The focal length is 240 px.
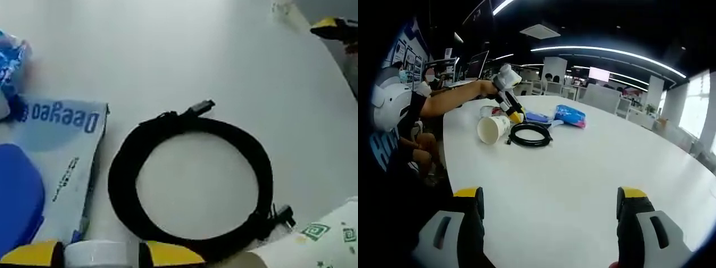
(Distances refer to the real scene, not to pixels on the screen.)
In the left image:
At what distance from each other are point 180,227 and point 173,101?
0.130 m

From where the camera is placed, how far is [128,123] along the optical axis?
20.9 centimetres

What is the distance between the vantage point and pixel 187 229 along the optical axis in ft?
0.497

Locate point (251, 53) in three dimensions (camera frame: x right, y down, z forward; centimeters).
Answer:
(12.5, -12.6, 36.7)

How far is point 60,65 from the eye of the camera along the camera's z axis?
25.5 cm

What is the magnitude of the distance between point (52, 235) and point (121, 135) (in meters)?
0.106

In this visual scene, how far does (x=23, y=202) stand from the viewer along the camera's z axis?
4.54 inches

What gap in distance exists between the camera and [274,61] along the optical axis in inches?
14.46

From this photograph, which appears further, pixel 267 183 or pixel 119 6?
pixel 119 6

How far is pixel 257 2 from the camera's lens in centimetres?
71.9

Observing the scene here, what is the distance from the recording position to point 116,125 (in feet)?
0.670

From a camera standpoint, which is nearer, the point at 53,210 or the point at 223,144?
the point at 53,210

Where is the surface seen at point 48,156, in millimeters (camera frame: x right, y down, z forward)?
(-88, 16, 146)

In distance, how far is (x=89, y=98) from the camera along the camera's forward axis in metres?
0.223

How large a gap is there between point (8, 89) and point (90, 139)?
82 mm

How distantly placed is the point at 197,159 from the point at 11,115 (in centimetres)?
15.8

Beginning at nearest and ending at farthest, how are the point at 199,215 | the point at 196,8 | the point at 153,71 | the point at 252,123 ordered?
the point at 199,215 < the point at 252,123 < the point at 153,71 < the point at 196,8

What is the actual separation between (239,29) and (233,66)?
18.0 centimetres

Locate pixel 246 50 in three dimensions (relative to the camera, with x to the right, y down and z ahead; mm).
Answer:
(118, -134, 374)

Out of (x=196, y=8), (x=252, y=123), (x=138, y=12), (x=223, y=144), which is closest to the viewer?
(x=223, y=144)

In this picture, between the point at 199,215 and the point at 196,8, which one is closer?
the point at 199,215

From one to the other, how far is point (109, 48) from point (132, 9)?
18.8 cm

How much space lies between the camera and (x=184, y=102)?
0.800 ft
